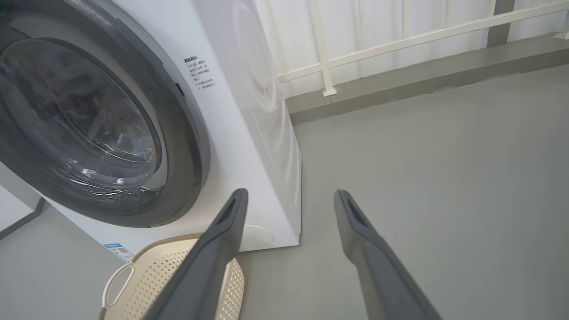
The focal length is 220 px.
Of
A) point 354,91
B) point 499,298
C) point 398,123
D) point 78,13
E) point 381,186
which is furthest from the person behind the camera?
point 354,91

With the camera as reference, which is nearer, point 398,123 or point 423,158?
point 423,158

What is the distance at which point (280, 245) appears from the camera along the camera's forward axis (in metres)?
0.54

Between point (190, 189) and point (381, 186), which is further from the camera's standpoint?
point (381, 186)

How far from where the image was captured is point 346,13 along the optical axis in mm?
912

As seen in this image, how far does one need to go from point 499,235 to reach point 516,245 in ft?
0.10

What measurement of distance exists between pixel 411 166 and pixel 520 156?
0.27 metres

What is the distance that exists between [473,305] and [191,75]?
58.6 cm

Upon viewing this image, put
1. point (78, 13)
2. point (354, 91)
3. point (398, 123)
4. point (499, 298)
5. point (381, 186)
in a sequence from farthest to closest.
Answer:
point (354, 91) → point (398, 123) → point (381, 186) → point (499, 298) → point (78, 13)

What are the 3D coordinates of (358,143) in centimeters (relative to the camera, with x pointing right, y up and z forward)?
(28.9, 6.0, 84.0)

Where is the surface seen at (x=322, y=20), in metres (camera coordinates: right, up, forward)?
(0.170, 0.604, 0.930)

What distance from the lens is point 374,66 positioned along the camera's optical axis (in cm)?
109.0

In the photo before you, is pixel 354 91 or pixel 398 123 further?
pixel 354 91

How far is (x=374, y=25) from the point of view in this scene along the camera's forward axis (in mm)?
935

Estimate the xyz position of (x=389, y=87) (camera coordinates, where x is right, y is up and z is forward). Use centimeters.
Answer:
(48.5, 32.8, 98.6)

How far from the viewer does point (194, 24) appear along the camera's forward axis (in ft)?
0.90

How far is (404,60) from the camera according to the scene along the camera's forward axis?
106.5cm

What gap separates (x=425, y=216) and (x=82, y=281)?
1.07 m

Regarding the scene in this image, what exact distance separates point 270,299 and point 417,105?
0.95 meters

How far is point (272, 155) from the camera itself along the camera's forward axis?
1.499ft

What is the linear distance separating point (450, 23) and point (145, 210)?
1320 millimetres

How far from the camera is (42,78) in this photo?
34.8 cm

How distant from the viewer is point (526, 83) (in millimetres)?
806
